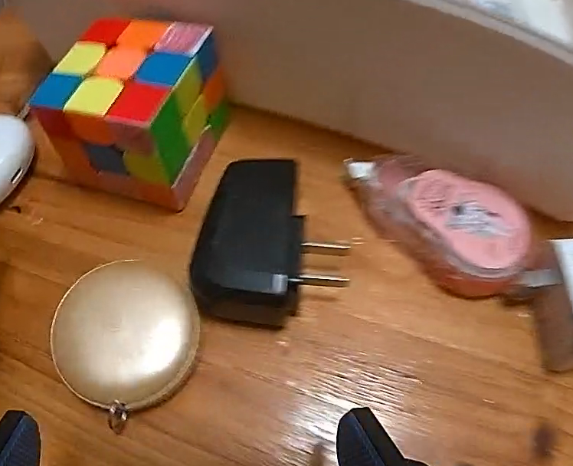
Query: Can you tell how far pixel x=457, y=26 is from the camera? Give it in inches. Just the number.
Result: 5.1
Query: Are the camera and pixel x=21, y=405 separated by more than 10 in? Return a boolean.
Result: False
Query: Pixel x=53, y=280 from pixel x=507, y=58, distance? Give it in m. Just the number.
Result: 0.185
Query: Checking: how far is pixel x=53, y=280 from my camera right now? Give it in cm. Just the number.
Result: 17.2
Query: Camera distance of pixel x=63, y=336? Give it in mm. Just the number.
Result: 145
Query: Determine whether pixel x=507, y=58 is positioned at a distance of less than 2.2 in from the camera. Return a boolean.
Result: False
